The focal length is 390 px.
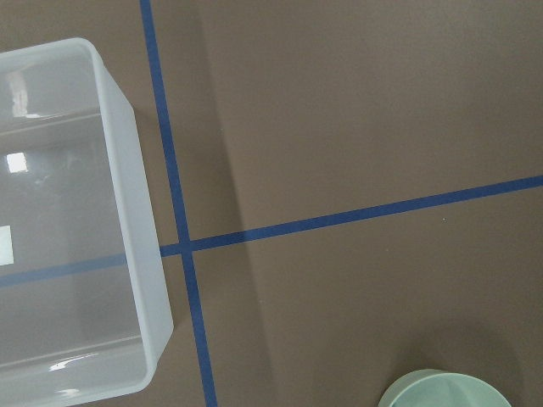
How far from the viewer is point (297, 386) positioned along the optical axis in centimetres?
35.2

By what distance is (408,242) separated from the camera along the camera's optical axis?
364 millimetres

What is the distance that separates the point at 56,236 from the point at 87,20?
0.207 m

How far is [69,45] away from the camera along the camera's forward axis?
0.267 m

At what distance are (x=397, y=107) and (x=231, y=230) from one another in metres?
0.195

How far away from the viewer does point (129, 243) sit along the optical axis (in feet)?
0.870

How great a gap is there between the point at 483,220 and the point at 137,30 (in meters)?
0.371

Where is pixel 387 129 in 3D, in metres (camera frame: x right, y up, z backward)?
(0.109, 0.072, -0.372)

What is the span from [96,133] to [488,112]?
0.369 metres

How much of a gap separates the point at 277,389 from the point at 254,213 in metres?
0.159

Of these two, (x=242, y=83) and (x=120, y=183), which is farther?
(x=242, y=83)

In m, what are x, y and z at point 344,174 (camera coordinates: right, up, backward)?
(0.068, 0.029, -0.368)

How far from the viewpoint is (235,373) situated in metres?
0.352

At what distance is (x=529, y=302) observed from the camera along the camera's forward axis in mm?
362

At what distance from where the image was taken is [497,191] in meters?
0.370

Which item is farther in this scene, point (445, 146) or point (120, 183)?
point (445, 146)

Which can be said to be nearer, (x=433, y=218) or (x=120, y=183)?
(x=120, y=183)

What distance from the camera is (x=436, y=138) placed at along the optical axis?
37.2 centimetres

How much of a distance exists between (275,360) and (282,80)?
0.259 metres

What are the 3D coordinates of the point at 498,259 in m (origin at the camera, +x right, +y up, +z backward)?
(0.210, -0.049, -0.365)

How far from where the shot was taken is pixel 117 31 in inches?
14.74
